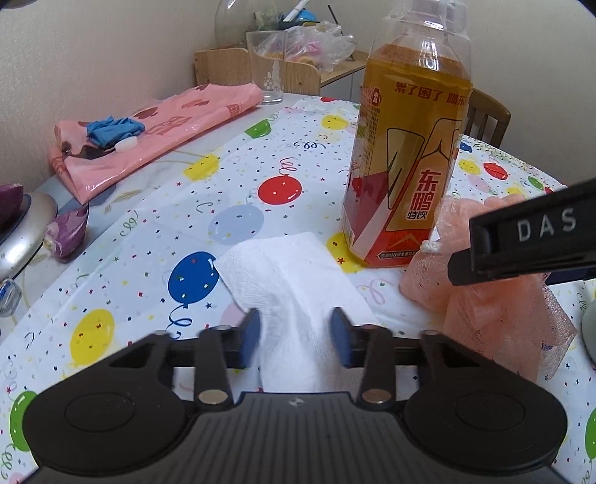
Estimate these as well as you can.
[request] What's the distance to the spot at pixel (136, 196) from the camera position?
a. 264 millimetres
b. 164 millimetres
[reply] a. 264 millimetres
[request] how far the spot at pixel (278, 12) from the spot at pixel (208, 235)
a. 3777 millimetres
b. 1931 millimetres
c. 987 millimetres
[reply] c. 987 millimetres
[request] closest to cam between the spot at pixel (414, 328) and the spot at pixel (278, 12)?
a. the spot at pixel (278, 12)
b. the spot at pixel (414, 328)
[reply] b. the spot at pixel (414, 328)
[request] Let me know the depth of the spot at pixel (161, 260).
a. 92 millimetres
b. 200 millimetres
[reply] b. 200 millimetres
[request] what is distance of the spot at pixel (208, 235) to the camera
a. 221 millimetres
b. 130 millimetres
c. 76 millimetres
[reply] a. 221 millimetres
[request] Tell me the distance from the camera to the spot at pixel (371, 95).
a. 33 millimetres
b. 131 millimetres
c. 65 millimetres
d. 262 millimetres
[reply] b. 131 millimetres
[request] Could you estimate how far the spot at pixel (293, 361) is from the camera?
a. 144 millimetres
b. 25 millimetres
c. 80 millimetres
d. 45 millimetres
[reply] a. 144 millimetres
